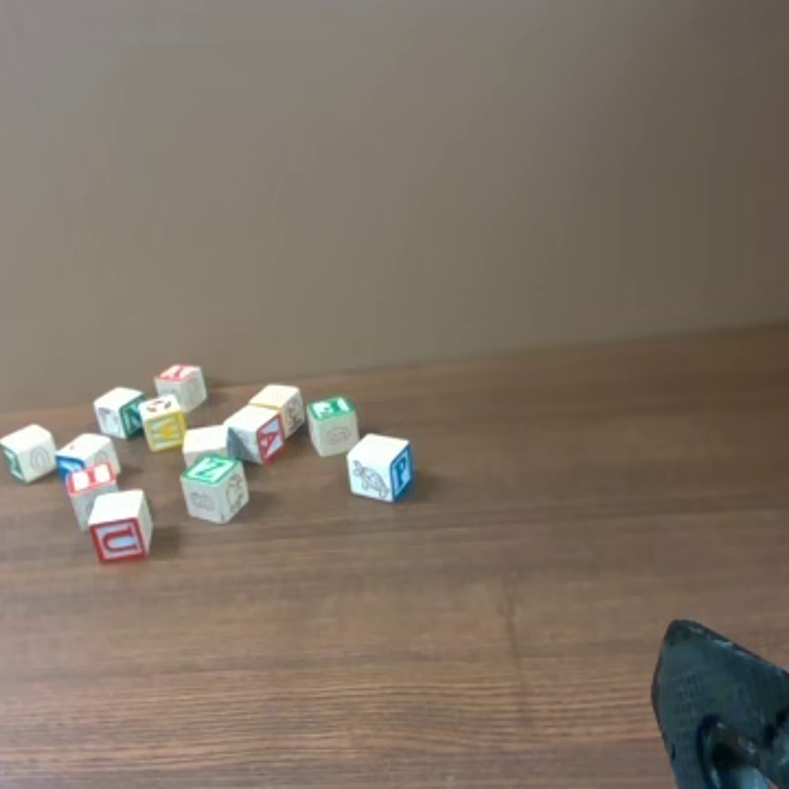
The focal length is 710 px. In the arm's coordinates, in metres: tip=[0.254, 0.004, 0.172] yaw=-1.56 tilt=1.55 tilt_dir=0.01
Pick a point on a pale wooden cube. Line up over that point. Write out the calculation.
Pale wooden cube: pixel (215, 481)
Going straight down, the gripper lands: below the picture
Offset right in the picture ~ -0.084 m
Offset up in the picture ~ 0.308 m
Picture right, in the arm's axes = (cos(yaw), sin(yaw)) = (cos(-1.56), sin(-1.56)) = (0.011, -1.000)
Picture up, in the arm's axes = (-sin(yaw), cos(yaw)) = (1.000, 0.011)
Move = offset right * picture right + offset up * picture up = -0.084 * (0.011, -1.000) + 0.308 * (1.000, 0.011) = (0.307, 0.087) m
Goal = tip + move = (0.254, 0.004) + (0.307, 0.087) = (0.561, 0.091) m
Length of the move = sqrt(0.307**2 + 0.087**2) = 0.319 m
Lined up before moving (within 0.02 m)? 0.319 >= 0.02, so no
